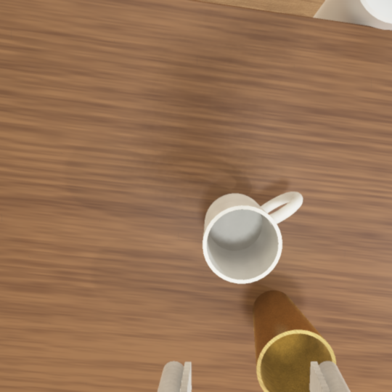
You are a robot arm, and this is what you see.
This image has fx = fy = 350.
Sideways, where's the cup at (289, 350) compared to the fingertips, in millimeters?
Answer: 59 millimeters to the right
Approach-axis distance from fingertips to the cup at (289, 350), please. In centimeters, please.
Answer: approx. 23.1 centimeters
